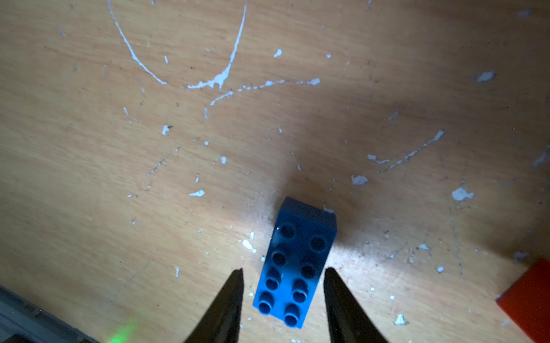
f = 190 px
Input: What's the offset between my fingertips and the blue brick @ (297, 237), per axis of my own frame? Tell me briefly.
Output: 9mm to the right, 14mm up and 12mm forward in the gripper frame.
